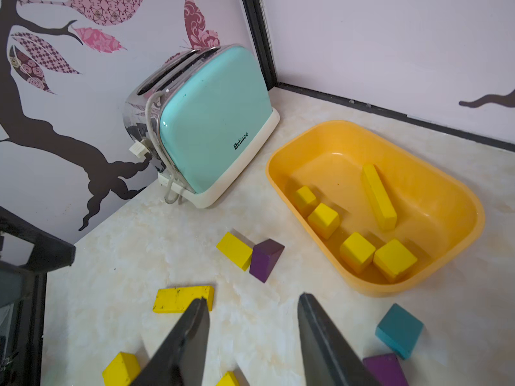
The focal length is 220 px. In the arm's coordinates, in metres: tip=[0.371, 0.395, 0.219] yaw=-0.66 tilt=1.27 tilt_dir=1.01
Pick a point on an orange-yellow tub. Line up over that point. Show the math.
Orange-yellow tub: pixel (473, 217)
Where the gripper would land: (310, 375)
Gap right in the image ≈ 0.191 m
Gap up in the image ≈ 0.105 m
Image right, in the arm's axes = (cos(yaw), sin(yaw)) = (cos(-0.66), sin(-0.66)) = (0.790, -0.613)
Image up, in the arm's axes = (-sin(yaw), cos(yaw)) = (0.613, 0.790)
Move = gap right × image right + gap up × image up = 0.191 × (0.790, -0.613) + 0.105 × (0.613, 0.790) = (0.215, -0.034) m
Goal = tip + move = (0.371, 0.395) + (0.215, -0.034) = (0.586, 0.361) m
Distance to move = √(0.215² + (-0.034)²) = 0.218 m
Already lined up (within 0.02 m)? 0.218 ≥ 0.02, so no
